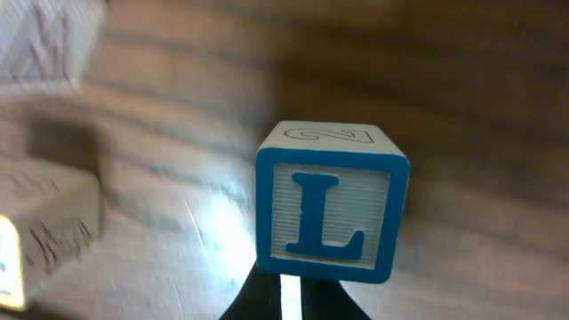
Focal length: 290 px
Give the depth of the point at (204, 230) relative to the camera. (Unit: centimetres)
The depth is 10.1 centimetres.

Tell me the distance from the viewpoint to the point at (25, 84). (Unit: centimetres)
The depth is 7.3 centimetres.

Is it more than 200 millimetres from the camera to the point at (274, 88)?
Nope

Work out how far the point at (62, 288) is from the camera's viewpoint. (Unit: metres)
Depth: 0.119 metres.

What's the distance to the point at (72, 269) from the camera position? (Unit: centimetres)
About 11.5 centimetres from the camera.

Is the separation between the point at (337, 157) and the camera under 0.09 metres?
Yep

